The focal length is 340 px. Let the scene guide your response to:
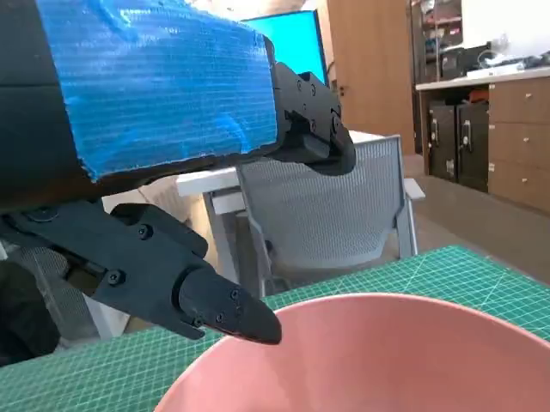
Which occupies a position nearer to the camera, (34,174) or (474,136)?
(34,174)

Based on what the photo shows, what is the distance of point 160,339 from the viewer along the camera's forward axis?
37.2 centimetres

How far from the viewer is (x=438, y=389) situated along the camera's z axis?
0.197 m

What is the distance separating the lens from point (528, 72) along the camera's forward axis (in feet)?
6.434

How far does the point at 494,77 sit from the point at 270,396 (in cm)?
267.2

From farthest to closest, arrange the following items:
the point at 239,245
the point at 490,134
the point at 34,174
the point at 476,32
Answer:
the point at 476,32 → the point at 490,134 → the point at 239,245 → the point at 34,174

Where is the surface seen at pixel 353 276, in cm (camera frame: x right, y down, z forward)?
(10.3, 9.0, 43.8)

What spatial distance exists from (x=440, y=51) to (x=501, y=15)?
2.121 feet

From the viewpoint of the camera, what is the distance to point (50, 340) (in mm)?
1077

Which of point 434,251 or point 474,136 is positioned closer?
point 434,251

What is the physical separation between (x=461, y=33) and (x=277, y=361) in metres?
3.737

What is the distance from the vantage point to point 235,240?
1416 millimetres

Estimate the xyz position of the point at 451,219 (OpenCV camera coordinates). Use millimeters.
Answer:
(1203, 77, 2271)

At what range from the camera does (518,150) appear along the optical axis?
2126 millimetres

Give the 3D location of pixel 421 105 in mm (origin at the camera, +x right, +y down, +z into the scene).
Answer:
(1408, -984, 3201)

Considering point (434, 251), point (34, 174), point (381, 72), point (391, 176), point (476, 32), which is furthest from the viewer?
point (381, 72)

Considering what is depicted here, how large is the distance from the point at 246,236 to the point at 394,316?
3.744 ft

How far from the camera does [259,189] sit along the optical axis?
0.959 meters

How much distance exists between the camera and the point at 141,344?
1.211 ft

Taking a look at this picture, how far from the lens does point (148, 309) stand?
8.3cm

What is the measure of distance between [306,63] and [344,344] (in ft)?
3.992

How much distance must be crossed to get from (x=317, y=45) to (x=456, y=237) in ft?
4.748

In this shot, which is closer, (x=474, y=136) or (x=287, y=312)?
(x=287, y=312)
